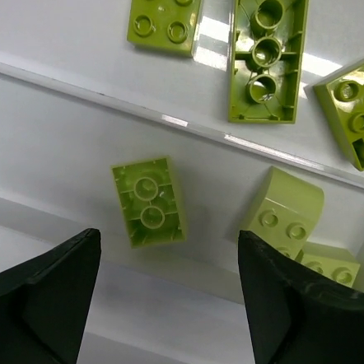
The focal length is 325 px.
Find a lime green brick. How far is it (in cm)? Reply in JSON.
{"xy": [148, 201], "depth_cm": 17.4}
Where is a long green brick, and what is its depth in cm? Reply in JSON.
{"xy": [263, 57], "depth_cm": 15.4}
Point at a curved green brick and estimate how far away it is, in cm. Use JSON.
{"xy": [284, 210], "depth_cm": 16.9}
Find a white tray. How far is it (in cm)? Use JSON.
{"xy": [45, 78], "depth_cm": 18.0}
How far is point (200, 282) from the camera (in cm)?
19.5
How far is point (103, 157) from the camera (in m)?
0.190
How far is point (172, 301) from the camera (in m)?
0.215
